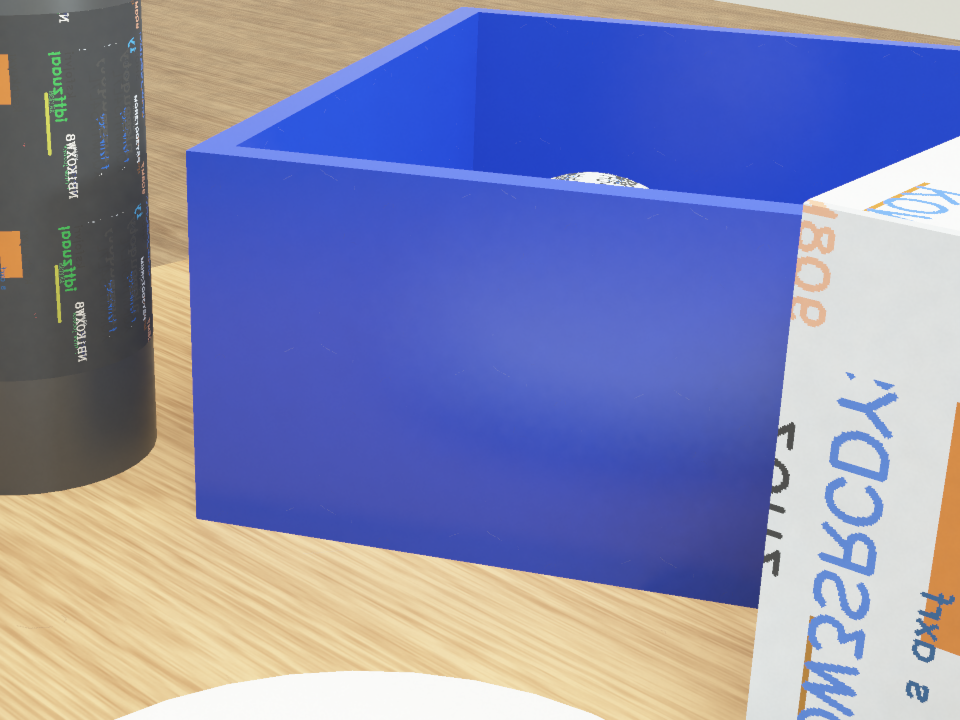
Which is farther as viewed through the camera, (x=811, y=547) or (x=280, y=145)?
(x=280, y=145)

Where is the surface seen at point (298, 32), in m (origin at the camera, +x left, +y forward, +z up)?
(0.558, 4.999, 1.007)

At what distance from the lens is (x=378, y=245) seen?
1.543ft

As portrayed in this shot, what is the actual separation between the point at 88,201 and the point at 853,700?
284 mm

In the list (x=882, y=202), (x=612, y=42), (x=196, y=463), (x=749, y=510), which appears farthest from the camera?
(x=612, y=42)

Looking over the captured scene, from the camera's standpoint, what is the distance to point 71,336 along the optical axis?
51.8cm

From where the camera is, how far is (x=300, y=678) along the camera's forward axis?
0.41m

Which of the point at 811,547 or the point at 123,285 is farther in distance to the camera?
the point at 123,285

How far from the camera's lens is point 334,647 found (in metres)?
0.45

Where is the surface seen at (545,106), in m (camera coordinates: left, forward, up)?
(-0.030, 0.742, 0.116)

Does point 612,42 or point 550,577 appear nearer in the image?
point 550,577

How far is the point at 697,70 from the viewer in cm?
71.8

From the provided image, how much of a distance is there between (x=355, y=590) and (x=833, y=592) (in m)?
0.17

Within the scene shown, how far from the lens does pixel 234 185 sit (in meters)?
0.48

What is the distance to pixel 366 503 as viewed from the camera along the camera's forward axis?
19.71 inches

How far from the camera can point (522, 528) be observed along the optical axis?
1.606 feet

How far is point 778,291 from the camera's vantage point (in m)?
0.44

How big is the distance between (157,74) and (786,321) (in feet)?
13.31

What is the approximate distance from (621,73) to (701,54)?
3.7cm

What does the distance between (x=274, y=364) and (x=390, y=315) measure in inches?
1.65

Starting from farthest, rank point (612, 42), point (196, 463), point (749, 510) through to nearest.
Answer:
1. point (612, 42)
2. point (196, 463)
3. point (749, 510)

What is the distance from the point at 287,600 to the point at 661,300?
0.455ft

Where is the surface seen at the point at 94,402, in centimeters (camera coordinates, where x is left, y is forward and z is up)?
(12.6, 53.1, -1.4)
